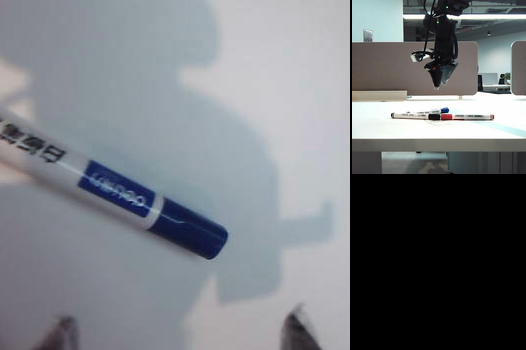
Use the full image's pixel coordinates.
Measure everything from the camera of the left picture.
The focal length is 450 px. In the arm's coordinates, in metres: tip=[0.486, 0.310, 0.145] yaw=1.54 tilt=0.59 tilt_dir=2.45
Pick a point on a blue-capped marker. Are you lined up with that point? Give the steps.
Blue-capped marker: at (72, 165)
Where the gripper would land: (122, 221)
Error right in the image ≈ -0.017 m
Error up in the image ≈ 0.022 m
Image right, in the arm's axes = (cos(yaw), sin(yaw)) = (cos(1.54), sin(1.54)) = (0.031, 1.000)
Image up, in the arm's axes = (-sin(yaw), cos(yaw)) = (-1.000, 0.031)
Move = error right × image right + error up × image up = -0.017 × (0.031, 1.000) + 0.022 × (-1.000, 0.031) = (-0.023, -0.016) m
Target = tip + move = (0.486, 0.310) + (-0.023, -0.016) = (0.463, 0.294) m
Length of the move = √((-0.023)² + (-0.016)²) = 0.028 m
Lined up (within 0.02 m)? 0.028 ≥ 0.02, so no
